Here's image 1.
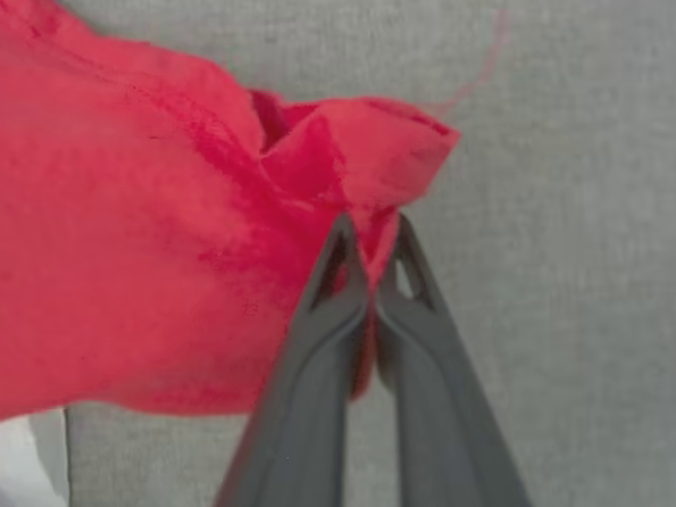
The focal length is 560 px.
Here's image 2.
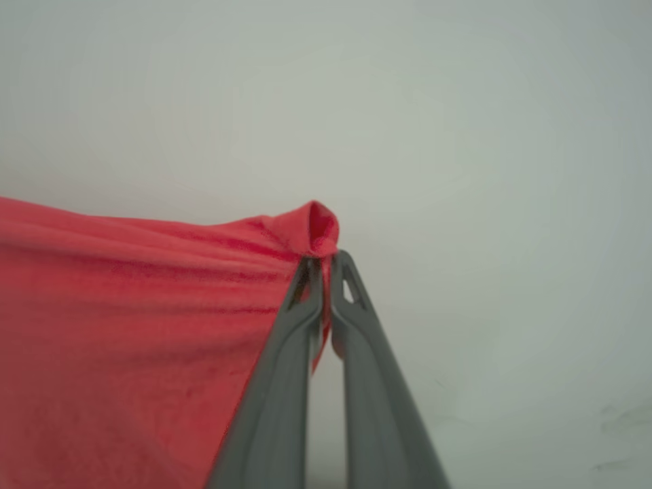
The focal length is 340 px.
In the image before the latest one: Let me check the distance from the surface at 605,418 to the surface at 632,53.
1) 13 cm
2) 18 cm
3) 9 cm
1
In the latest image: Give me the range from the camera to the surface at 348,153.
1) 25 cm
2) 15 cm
1
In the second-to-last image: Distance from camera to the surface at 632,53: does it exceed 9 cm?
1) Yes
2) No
1
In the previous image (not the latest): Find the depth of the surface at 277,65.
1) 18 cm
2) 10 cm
1
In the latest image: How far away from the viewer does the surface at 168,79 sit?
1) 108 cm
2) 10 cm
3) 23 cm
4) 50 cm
3
